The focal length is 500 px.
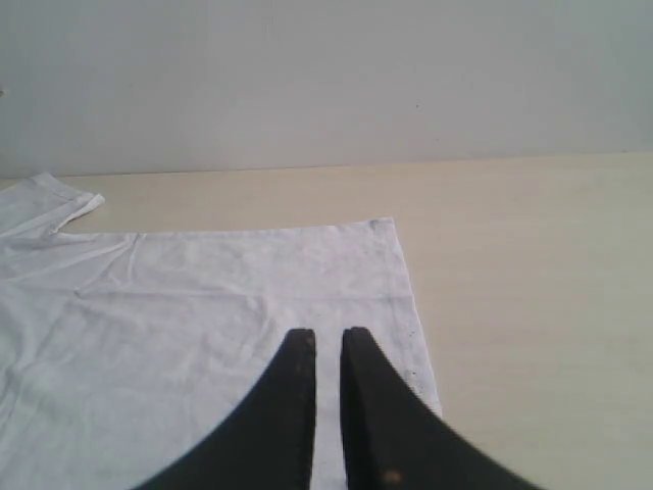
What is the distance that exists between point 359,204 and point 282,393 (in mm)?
522

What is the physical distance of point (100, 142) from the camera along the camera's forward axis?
2.230ft

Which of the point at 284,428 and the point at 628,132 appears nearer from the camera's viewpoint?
the point at 284,428

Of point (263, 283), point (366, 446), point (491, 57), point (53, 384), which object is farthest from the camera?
point (491, 57)

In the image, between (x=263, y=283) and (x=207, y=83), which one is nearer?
(x=263, y=283)

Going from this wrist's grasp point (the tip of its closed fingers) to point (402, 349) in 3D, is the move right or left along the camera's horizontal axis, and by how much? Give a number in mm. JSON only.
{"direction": "right", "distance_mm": 60}

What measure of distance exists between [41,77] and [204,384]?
47.1 cm

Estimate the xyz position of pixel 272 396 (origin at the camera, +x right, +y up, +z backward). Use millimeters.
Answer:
(-9, -29, -85)

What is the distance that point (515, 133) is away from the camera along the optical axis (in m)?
0.665

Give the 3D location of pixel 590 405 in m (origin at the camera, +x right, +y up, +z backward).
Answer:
(0.182, -0.123, -0.347)

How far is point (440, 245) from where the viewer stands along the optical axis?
1.711 feet

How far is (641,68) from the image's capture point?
0.609 m

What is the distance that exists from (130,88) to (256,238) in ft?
0.866

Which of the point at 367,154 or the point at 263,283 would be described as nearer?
the point at 263,283

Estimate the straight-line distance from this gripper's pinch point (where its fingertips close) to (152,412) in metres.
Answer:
0.274

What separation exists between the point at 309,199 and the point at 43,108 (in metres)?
0.363

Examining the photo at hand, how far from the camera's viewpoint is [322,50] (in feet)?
1.962

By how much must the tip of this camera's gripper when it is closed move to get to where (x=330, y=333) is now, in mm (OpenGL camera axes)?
(3, -55, -296)

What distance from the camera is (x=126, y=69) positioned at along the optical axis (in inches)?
24.30

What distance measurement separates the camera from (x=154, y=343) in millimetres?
397

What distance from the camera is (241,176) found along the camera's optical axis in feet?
2.249

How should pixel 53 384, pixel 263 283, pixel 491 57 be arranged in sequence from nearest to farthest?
pixel 53 384
pixel 263 283
pixel 491 57

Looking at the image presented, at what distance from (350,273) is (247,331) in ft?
0.389

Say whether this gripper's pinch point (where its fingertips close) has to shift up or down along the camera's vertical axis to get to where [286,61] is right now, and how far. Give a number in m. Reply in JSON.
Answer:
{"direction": "up", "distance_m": 0.232}

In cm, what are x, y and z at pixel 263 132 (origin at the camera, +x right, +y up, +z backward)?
(-8.1, 12.4, -66.6)

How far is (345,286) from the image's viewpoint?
1.538 ft

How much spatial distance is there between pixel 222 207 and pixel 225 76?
162 millimetres
